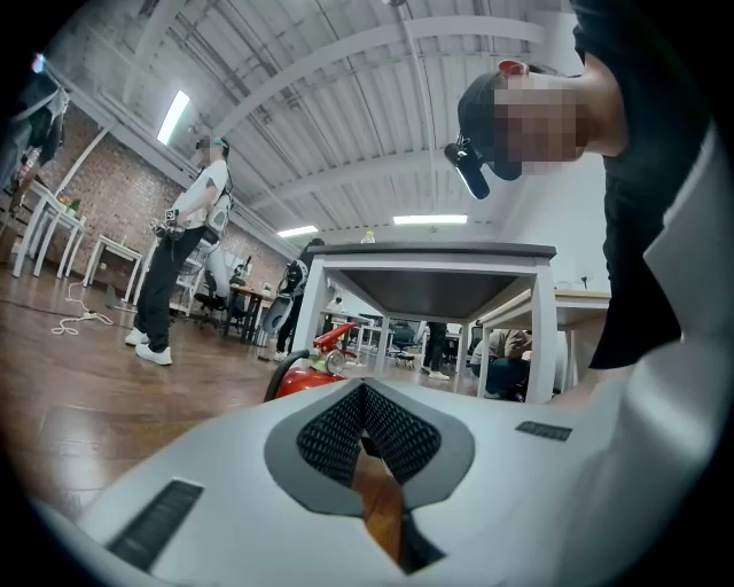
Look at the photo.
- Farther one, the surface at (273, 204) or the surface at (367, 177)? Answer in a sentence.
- Out of the surface at (273, 204) and the surface at (367, 177), the one further from the camera is the surface at (273, 204).
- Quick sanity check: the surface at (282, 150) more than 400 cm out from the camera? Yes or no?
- No
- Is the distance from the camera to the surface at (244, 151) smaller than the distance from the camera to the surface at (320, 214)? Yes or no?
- Yes
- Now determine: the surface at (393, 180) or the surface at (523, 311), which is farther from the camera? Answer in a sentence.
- Between the surface at (393, 180) and the surface at (523, 311), the more distant from the lens is the surface at (393, 180).
